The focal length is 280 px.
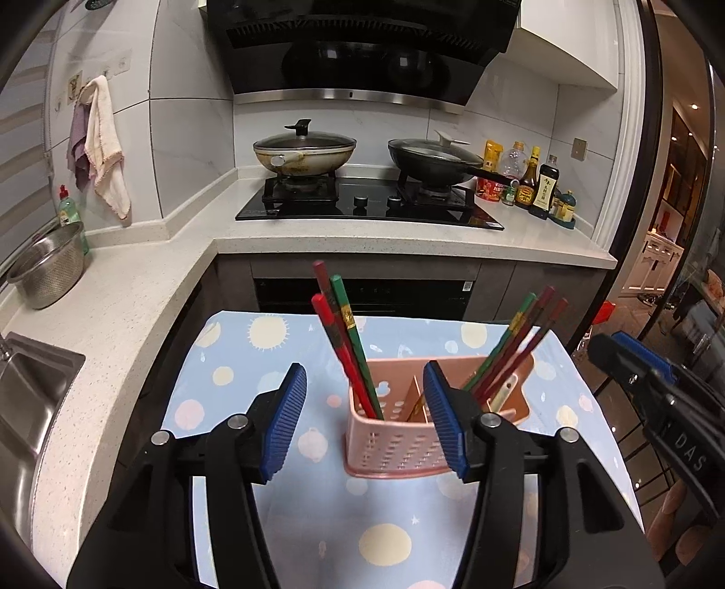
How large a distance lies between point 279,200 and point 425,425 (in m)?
0.74

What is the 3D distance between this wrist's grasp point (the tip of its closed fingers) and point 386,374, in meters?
0.12

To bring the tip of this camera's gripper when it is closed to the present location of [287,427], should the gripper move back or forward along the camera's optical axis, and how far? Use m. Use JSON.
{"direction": "back", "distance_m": 0.042}

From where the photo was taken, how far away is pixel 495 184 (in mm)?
951

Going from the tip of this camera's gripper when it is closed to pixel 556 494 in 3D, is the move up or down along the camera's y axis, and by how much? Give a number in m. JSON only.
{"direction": "down", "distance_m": 0.018}

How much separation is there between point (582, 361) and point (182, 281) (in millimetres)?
1853

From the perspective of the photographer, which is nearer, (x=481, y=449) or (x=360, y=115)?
(x=481, y=449)

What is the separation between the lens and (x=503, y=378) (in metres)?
0.22

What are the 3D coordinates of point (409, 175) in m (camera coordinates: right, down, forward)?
(0.150, -0.382, 0.830)

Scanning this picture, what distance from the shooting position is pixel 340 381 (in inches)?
14.54

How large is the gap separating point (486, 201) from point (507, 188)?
116 millimetres

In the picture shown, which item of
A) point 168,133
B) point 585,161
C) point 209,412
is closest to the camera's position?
point 209,412

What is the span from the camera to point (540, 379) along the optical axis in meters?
0.39

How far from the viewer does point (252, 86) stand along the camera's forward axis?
748 mm

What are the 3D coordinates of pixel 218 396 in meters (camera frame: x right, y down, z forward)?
(-0.198, 0.140, 0.326)

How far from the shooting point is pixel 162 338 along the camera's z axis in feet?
1.18

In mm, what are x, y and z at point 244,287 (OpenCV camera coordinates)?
(-306, -17, 677)

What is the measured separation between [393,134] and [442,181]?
37.7 centimetres

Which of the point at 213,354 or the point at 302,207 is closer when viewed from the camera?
the point at 213,354

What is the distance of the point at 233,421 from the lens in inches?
2.88

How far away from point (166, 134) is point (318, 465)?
75.3 cm

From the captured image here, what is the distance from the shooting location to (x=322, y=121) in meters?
0.94

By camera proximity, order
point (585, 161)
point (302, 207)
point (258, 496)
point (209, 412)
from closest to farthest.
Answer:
1. point (258, 496)
2. point (209, 412)
3. point (302, 207)
4. point (585, 161)

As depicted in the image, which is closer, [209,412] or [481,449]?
[481,449]

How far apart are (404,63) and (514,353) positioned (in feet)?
3.20

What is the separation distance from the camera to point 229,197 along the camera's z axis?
0.81 meters

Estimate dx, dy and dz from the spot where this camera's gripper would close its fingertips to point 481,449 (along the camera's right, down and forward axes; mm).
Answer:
(34, 10, -65)
